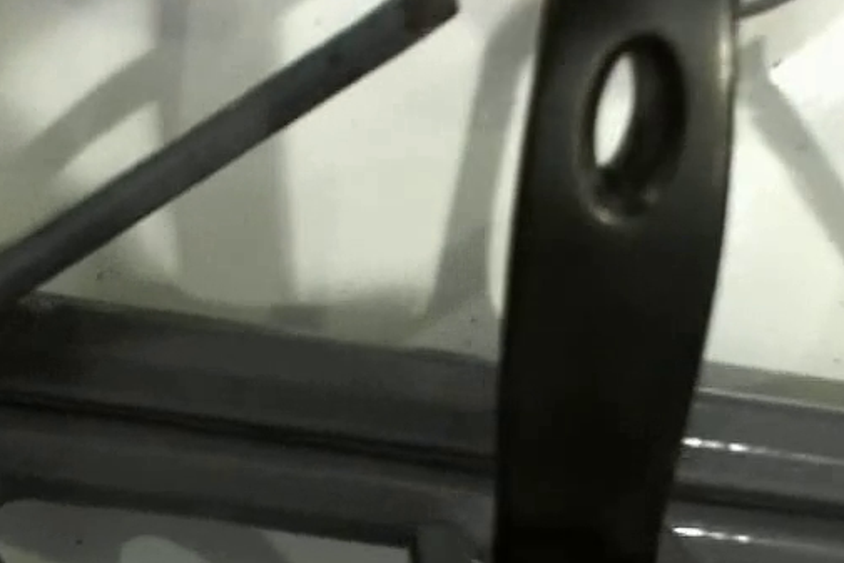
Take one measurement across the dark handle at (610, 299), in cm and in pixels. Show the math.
Physical size ≈ 2.1 cm
Edge pixels: (506, 289), (709, 310)
Size in pixels = √((709 - 506)² + (310 - 289)²) = 204 px
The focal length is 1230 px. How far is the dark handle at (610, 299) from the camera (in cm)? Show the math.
Distance = focal length · physical size / size in pixels = 1230 · 2.1 / 204 = 12.7 cm
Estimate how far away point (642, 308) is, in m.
0.129
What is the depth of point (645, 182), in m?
0.125
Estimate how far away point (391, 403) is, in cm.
22.2
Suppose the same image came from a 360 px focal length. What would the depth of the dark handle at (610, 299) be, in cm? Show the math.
Distance = focal length · physical size / size in pixels = 360 · 2.1 / 204 = 3.7 cm
